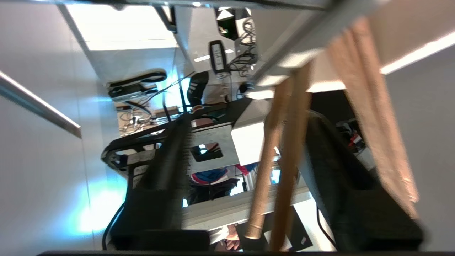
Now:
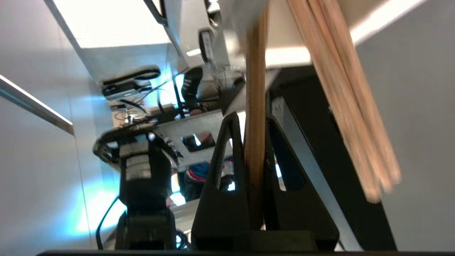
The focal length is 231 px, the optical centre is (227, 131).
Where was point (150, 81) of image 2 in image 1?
[156, 84]
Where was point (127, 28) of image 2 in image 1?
[136, 32]
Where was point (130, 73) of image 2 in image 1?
[137, 76]
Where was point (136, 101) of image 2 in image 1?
[142, 103]
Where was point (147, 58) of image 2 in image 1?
[155, 62]
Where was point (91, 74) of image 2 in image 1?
[98, 76]
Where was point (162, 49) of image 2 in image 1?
[170, 53]
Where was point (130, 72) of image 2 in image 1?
[137, 74]
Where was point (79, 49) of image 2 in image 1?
[88, 52]
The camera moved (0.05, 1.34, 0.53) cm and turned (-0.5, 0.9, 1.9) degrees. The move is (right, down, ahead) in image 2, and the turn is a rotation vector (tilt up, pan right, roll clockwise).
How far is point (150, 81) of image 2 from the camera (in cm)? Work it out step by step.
Match in image 1: (156, 84)
Lens distortion: small
Without the rotation = (156, 84) rotated by (0.5, -0.9, -1.9) degrees = (150, 84)
Disparity in y = 84 − 81 = 3 px, too small to triangulate
Estimated depth ≈ 119.1 cm
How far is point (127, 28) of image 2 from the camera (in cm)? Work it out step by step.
Match in image 1: (136, 32)
Lens distortion: small
Without the rotation = (136, 32) rotated by (0.5, -0.9, -1.9) degrees = (128, 32)
Disparity in y = 32 − 28 = 4 px, too small to triangulate
Estimated depth ≈ 84.3 cm
